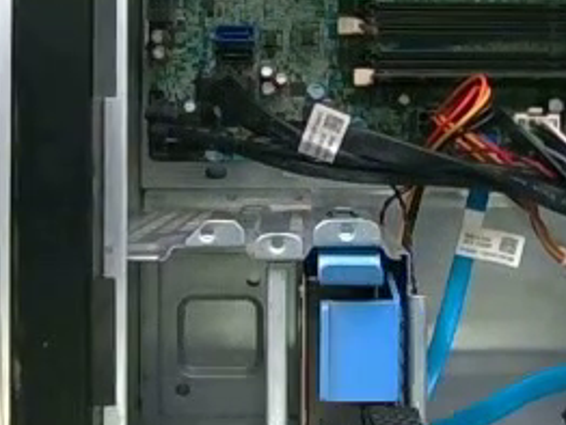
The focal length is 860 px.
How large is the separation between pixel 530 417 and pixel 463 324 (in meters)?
0.051

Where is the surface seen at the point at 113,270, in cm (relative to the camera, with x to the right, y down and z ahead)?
(-4.2, 1.4, 21.7)

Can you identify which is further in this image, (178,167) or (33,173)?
(178,167)

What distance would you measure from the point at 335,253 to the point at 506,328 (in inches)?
7.27

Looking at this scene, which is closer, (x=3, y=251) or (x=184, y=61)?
(x=184, y=61)

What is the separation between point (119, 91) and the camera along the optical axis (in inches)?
8.39

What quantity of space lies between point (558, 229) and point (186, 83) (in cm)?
17.5

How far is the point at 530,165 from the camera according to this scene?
30.9cm

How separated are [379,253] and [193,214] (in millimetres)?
108

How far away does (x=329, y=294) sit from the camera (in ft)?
0.756

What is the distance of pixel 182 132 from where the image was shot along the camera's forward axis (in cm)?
32.4

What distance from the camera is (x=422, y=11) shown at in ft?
1.151

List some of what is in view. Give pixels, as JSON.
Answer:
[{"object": "blue flat wire", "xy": [556, 378]}]

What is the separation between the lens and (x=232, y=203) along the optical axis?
377 mm

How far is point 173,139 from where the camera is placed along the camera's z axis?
0.331 m

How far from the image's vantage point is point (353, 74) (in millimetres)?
339

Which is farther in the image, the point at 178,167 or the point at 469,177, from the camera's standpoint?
the point at 178,167

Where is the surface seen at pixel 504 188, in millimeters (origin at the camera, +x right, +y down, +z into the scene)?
(79, -9, 303)
